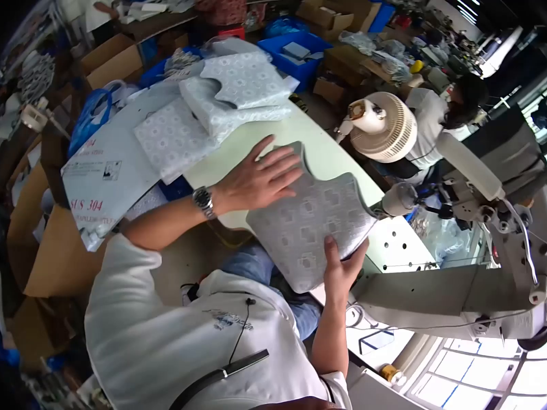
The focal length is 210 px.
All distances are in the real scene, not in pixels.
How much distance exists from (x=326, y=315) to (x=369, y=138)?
2.451ft

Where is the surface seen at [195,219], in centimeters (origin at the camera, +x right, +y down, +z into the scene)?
(-14.5, 2.7, 37.3)

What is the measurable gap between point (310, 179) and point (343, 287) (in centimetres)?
23.5

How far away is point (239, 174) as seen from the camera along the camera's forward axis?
36.8 cm

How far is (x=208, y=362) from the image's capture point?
0.176 m

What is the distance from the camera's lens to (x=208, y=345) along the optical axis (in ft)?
0.666

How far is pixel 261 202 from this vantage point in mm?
370

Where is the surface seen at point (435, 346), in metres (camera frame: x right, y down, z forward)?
(0.643, 0.568, 0.508)

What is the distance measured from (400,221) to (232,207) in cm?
74.6

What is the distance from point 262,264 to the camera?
717 millimetres

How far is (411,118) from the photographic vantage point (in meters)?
0.719

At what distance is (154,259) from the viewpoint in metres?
0.320

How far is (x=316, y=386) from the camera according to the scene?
232mm

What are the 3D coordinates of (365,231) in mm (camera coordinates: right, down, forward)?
(172, 49, 364)

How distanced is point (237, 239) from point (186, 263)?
572 mm

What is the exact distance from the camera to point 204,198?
1.189 ft
